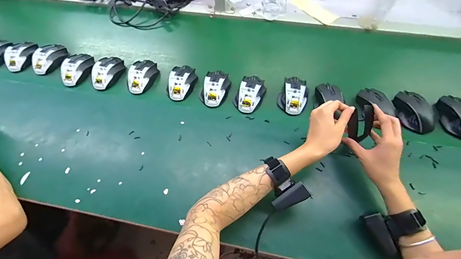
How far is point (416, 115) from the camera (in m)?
0.55
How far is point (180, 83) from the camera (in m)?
0.61
